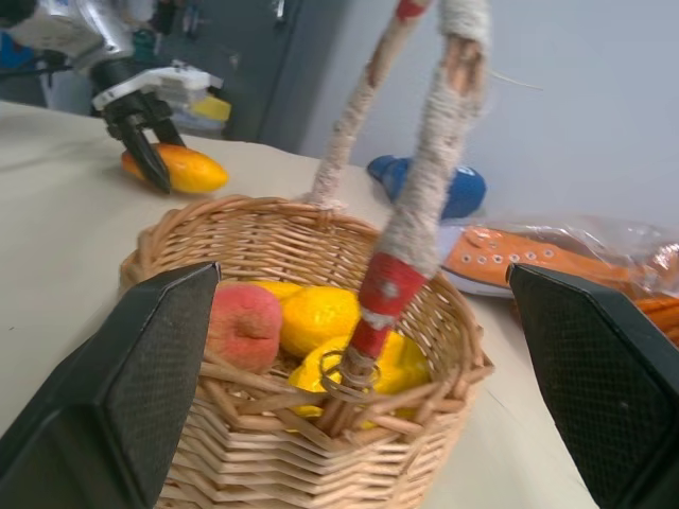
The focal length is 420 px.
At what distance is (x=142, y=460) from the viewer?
6.2 centimetres

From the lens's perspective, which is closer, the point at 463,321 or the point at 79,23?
the point at 463,321

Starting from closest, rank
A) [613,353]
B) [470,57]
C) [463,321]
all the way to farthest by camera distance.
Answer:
[613,353]
[470,57]
[463,321]

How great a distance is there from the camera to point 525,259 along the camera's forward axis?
515 mm

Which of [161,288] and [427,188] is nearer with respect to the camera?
[161,288]

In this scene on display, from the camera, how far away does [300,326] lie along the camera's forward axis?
0.277 m

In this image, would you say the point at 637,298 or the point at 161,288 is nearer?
the point at 161,288

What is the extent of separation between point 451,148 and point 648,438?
82 mm

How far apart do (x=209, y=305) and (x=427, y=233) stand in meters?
0.059

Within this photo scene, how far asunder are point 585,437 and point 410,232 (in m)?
0.061

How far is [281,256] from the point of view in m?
0.320

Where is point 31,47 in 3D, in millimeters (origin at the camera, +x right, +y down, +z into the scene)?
(-264, -180, 361)

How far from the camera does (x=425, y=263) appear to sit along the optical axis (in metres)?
0.113

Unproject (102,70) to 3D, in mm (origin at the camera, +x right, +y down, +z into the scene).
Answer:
(-212, -168, 380)

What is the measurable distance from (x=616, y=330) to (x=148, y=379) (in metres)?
0.072

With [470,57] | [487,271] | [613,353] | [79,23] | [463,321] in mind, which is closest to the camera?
[613,353]

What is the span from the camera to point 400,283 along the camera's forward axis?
114 millimetres

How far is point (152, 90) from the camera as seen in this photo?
15.58 inches

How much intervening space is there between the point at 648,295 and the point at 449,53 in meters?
0.427

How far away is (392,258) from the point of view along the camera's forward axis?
0.114 metres

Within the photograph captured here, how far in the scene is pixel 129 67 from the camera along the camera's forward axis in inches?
15.29

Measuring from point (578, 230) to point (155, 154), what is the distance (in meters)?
0.492

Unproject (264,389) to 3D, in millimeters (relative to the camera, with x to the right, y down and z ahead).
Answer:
(-24, 47, 142)
